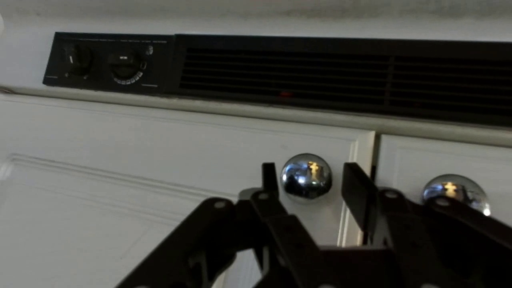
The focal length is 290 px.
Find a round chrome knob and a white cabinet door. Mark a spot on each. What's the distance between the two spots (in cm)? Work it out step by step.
Round chrome knob: at (306, 175), depth ≈ 18.1 cm
White cabinet door: at (152, 140), depth ≈ 23.6 cm
Offset across the image ≈ 11.7 cm
Depth offset = 23.6 - 18.1 = 5.5 cm
Straight-line distance = sqrt(offset across the image^2 + depth offset^2) = sqrt(11.7^2 + 5.5^2) = 12.9 cm
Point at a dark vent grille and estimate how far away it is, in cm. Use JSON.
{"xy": [339, 75], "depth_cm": 19.8}
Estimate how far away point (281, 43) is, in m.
0.213
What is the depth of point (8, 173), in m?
0.264
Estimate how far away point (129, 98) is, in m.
0.249
